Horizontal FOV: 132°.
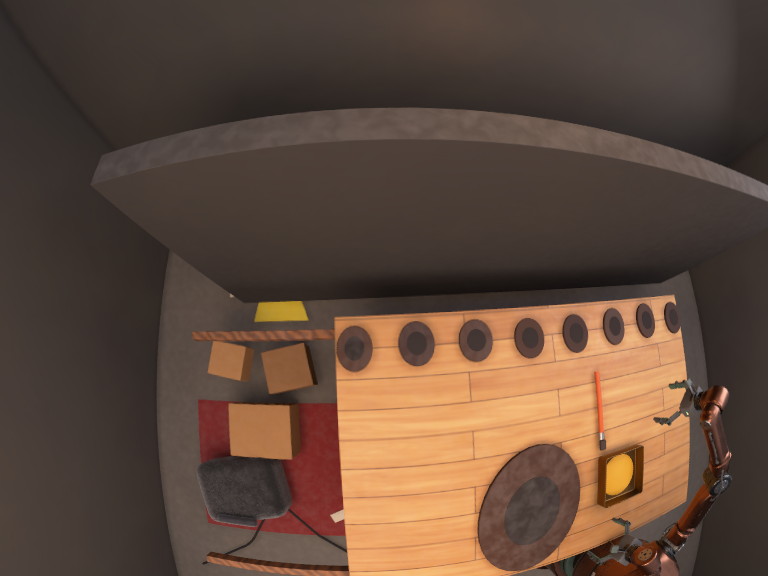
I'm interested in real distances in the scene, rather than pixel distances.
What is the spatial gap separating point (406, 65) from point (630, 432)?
1.874m

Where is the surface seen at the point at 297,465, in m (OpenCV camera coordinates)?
(-0.508, 1.043, 1.726)

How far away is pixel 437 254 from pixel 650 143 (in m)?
0.863

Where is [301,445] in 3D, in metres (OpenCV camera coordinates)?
(-0.482, 0.921, 1.763)

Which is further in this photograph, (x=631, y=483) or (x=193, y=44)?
(x=631, y=483)

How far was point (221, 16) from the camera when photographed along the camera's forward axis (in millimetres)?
855

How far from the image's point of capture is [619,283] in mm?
1836

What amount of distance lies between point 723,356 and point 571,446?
7.295 ft

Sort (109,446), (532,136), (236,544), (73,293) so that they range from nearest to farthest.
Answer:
(532,136) < (73,293) < (109,446) < (236,544)

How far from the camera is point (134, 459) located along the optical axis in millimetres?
1425

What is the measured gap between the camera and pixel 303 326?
6.487 feet

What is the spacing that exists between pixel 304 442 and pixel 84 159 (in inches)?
79.41

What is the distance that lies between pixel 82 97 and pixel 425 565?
8.454 ft

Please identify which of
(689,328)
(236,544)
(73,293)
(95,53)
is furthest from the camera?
(689,328)

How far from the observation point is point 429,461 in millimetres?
1070

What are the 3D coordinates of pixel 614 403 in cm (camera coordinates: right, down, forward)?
(98.3, 49.3, 112.8)

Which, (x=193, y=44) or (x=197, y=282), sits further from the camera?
(x=197, y=282)

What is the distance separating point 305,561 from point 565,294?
246.0 centimetres

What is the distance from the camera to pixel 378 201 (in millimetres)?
876

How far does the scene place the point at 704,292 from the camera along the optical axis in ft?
6.516

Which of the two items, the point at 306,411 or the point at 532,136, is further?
the point at 306,411

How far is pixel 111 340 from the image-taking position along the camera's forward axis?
1423mm

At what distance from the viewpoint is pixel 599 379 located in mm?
1138
